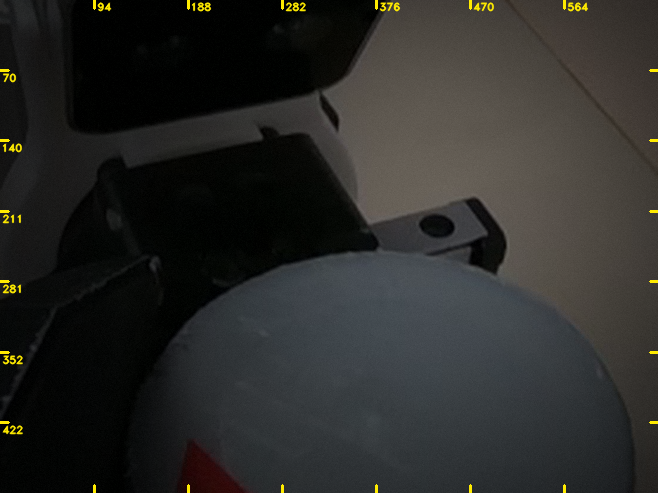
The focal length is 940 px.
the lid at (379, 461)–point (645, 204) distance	0.364 m
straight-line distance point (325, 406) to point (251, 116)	0.071 m
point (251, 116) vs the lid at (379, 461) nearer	the lid at (379, 461)
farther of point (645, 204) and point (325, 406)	point (645, 204)
